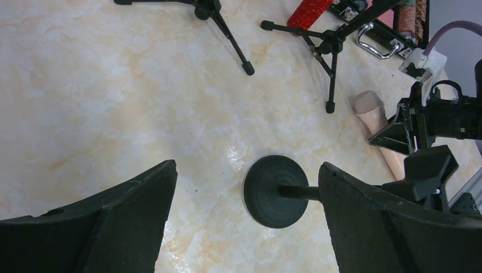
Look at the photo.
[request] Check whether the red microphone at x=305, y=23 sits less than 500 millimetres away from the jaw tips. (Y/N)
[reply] Y
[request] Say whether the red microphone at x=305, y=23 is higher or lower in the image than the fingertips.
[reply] higher
